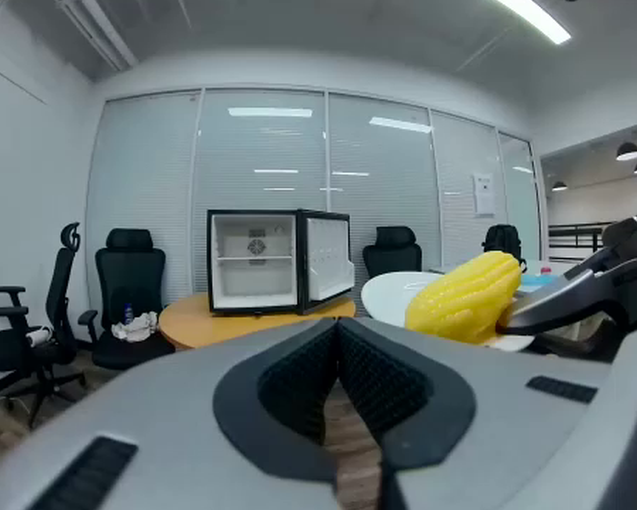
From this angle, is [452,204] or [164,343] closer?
[164,343]

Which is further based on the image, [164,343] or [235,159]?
[235,159]

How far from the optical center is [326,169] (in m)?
1.53

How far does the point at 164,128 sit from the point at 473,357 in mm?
2056

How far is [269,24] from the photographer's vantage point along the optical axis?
51.23 inches

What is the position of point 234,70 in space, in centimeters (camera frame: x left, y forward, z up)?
(75.6, 133.3, 151.1)

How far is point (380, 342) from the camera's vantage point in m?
0.09

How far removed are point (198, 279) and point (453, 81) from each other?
10.461 ft

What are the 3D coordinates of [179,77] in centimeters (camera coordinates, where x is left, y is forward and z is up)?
(124.1, 126.3, 143.6)

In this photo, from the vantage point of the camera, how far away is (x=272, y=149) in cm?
146.0

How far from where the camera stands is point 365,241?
1.63m

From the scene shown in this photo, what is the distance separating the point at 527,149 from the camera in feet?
6.37

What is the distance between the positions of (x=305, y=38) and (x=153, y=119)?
5.042 feet

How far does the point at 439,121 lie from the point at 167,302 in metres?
2.87

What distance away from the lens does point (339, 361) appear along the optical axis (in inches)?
4.35

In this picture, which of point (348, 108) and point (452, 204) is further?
point (452, 204)

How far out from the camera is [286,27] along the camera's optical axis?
1329 mm

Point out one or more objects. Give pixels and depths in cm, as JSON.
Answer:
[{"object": "notice", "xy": [486, 194], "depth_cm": 180.6}]
